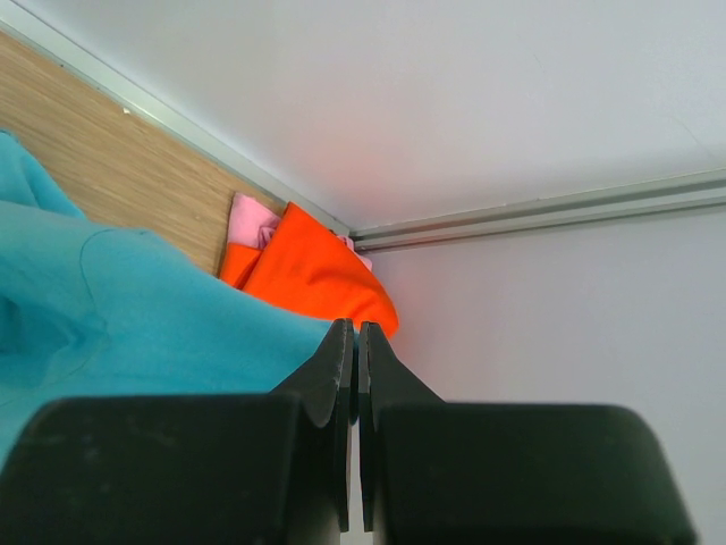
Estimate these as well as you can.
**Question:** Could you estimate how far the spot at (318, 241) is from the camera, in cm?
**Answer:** 55.4 cm

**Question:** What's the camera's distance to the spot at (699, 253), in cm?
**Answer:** 42.3 cm

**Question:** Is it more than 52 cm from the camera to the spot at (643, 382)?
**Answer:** No

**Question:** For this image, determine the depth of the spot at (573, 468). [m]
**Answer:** 0.031 m

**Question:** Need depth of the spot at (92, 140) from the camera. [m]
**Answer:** 0.407 m

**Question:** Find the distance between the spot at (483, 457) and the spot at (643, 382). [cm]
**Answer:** 46.4 cm

